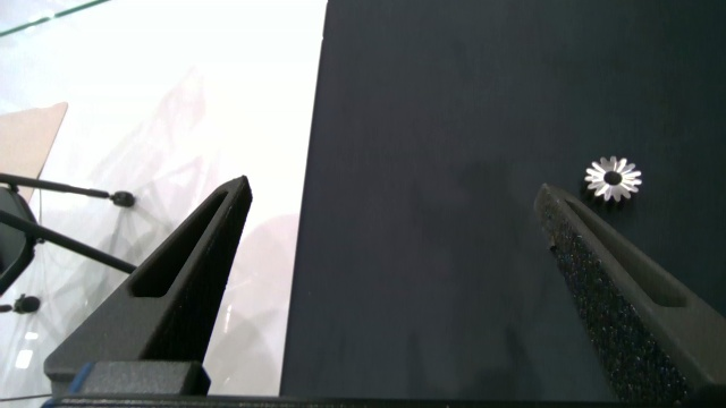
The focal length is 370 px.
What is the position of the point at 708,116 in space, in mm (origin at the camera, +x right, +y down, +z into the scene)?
(374, -95, 395)

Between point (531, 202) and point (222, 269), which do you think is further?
point (531, 202)

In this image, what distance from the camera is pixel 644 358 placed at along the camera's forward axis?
0.244 feet

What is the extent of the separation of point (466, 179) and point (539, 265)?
0.131 meters

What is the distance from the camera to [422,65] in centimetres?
54.2

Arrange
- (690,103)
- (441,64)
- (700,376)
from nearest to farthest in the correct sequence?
(700,376), (690,103), (441,64)

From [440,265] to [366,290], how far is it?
94 millimetres

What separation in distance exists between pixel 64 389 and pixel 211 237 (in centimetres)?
4.0

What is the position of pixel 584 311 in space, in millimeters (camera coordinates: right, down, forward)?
(59, 29, 97)

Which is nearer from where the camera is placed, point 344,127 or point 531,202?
point 531,202

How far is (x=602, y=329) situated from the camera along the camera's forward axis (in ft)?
0.291

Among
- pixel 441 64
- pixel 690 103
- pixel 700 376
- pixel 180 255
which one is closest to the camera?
pixel 700 376

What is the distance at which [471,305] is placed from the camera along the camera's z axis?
405 mm

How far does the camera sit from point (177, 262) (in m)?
0.088

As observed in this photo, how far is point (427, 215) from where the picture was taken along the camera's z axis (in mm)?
458

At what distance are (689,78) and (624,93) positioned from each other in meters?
0.064

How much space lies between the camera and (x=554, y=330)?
37.1 cm

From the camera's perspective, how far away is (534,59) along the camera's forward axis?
487mm

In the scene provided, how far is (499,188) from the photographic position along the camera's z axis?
0.441m

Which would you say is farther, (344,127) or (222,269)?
(344,127)

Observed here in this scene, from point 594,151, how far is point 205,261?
457 mm

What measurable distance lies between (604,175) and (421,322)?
0.816ft

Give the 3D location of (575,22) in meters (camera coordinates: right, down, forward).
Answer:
(0.285, -0.243, 0.487)
